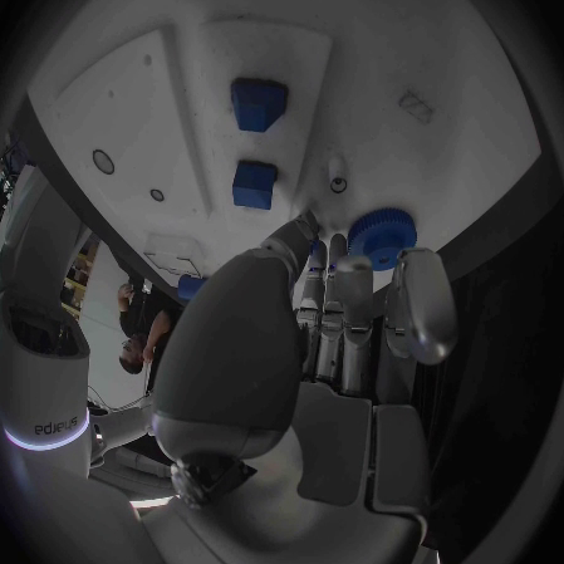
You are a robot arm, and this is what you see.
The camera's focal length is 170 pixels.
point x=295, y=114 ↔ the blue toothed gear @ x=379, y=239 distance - 9.5 centimetres
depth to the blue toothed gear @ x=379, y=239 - 11.8 centimetres
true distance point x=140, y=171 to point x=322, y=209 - 13.8 centimetres
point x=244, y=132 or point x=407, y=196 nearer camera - Point x=244, y=132
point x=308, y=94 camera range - 5.6 centimetres
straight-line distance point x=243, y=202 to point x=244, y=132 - 3.1 centimetres
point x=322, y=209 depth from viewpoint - 12.5 centimetres
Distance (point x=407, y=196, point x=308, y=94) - 9.1 centimetres
